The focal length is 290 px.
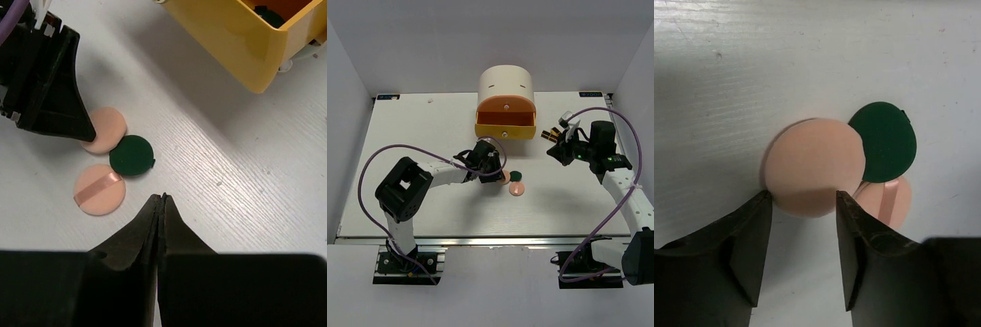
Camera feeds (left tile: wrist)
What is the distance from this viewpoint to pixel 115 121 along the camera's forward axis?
351 millimetres

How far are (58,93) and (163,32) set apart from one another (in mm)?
176

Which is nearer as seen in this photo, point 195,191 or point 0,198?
point 195,191

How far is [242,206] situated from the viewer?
0.319m

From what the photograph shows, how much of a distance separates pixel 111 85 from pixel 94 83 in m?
0.023

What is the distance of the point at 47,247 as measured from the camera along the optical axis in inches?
13.24

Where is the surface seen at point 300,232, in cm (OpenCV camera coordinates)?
(14.6, 7.3, 30.4)

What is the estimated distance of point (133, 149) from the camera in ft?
1.129

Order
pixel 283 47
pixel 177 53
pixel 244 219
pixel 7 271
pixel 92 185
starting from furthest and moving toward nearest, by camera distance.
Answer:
pixel 177 53 > pixel 92 185 > pixel 244 219 > pixel 283 47 > pixel 7 271

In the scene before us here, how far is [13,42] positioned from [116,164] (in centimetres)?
15.4

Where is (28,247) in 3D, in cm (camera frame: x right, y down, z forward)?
(-15.4, 9.7, 33.9)

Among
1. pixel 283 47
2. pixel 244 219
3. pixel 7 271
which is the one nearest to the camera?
pixel 7 271

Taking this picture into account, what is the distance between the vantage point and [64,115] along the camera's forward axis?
0.984 ft

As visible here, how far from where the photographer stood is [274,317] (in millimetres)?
29

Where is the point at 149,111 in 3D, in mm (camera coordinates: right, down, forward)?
(-18, -63, 361)

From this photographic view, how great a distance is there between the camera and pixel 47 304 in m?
0.030

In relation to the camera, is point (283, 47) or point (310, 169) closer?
point (283, 47)

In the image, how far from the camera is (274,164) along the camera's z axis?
32.5 centimetres

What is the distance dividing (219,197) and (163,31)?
227 millimetres

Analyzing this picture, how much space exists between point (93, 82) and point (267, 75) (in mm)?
238

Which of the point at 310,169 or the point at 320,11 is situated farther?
the point at 310,169

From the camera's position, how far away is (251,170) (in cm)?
32.7

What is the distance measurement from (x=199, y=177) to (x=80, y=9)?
0.288 meters
